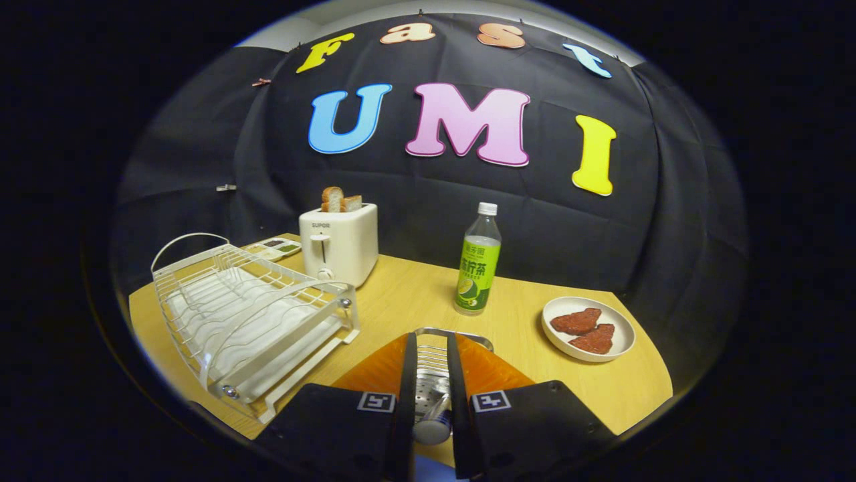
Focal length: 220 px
direct distance the dish rack @ <259, 318>–the green-labelled bottle @ <483, 239>: 399 mm
gripper opening for the green-labelled bottle @ <483, 239>: 58 mm
sensor-to-dish rack @ <259, 318> distance: 259 mm
